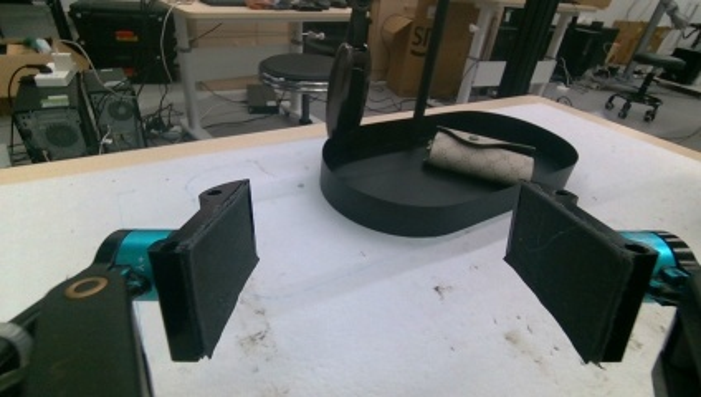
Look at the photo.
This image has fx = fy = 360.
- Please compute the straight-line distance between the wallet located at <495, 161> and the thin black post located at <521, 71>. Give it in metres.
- 1.234 metres
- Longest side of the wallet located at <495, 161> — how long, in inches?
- 4.1 inches
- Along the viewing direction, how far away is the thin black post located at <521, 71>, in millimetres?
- 1383 millimetres
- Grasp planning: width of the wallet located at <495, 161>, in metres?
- 0.043 metres
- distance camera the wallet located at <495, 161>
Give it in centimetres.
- 35.8 centimetres
